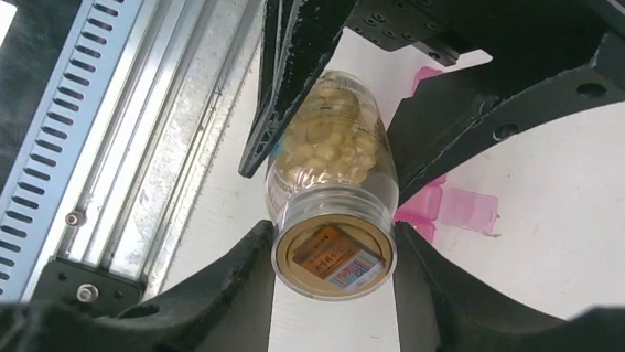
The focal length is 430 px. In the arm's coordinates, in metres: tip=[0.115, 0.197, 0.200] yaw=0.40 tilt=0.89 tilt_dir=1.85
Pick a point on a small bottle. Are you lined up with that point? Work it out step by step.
Small bottle: at (332, 177)
Going straight down, the gripper lands at: (335, 231)
Error right in the image ~ -0.003 m
Error up in the image ~ 0.019 m
Image right, in the arm's axes = (cos(yaw), sin(yaw)) = (cos(0.40), sin(0.40)) = (0.921, 0.389)
Image up, in the arm's axes = (-sin(yaw), cos(yaw)) = (-0.389, 0.921)
Move = error right * image right + error up * image up = -0.003 * (0.921, 0.389) + 0.019 * (-0.389, 0.921) = (-0.010, 0.016) m
New position = tip + move = (0.115, 0.197) + (-0.010, 0.016) = (0.105, 0.213) m
Distance to move = sqrt((-0.010)**2 + 0.016**2) = 0.019 m
Lined up (within 0.02 m)? 0.019 < 0.02, so yes
